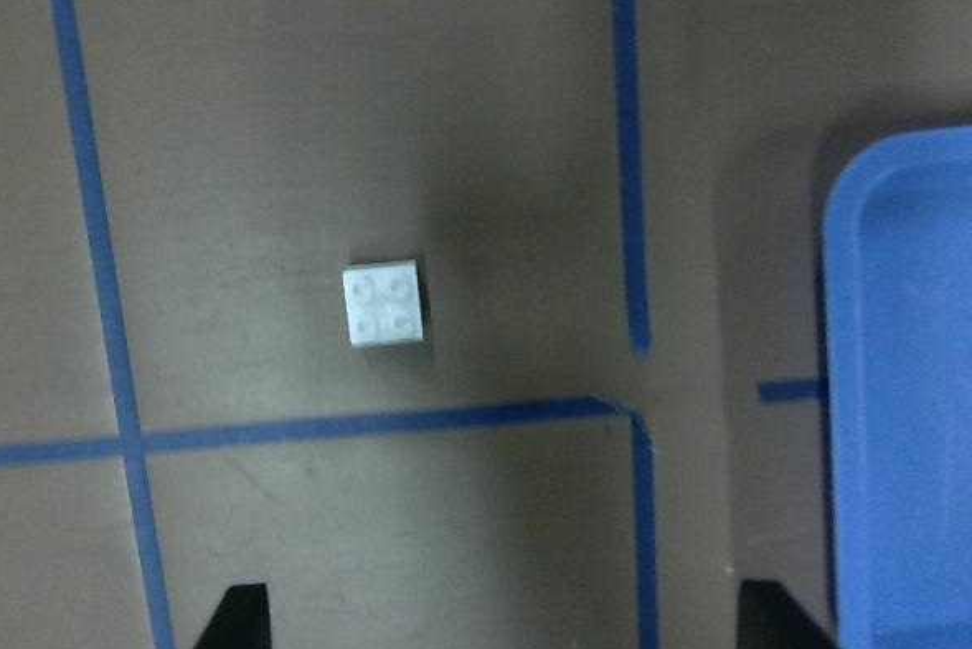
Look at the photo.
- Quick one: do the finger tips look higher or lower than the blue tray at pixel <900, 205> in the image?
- Lower
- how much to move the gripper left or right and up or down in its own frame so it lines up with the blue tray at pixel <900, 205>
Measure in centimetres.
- Right: 18.5 centimetres, up: 8.7 centimetres
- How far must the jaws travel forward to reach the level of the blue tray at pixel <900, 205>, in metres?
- Around 0.182 metres
